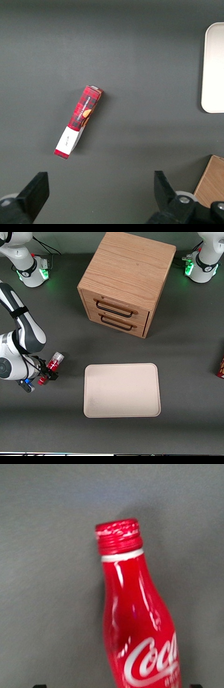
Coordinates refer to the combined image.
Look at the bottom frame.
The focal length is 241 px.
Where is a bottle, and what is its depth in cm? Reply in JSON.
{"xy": [143, 650], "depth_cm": 15.0}
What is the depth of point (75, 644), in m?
0.195
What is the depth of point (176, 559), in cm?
17.3
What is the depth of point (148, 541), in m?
0.168
